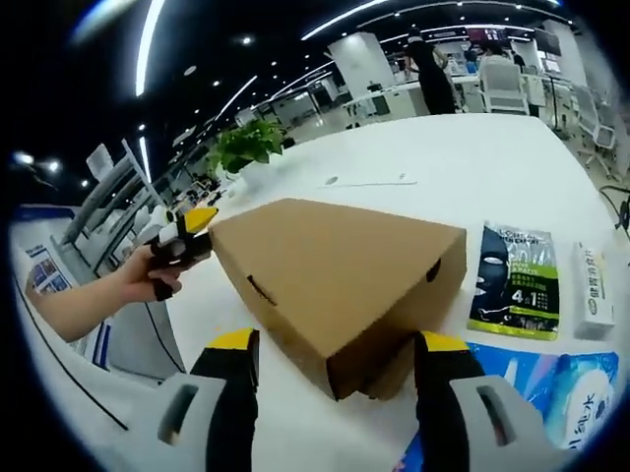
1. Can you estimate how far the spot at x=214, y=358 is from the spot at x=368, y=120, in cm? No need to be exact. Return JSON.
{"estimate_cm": 525}
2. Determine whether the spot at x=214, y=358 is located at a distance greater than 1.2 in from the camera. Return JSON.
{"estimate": true}
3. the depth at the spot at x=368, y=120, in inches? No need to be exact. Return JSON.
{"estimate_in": 170}
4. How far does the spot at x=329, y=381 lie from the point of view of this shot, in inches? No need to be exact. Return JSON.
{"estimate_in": 3}
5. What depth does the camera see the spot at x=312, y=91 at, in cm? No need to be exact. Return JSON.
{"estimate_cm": 469}
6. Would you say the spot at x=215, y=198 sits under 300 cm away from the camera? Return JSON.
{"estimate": true}
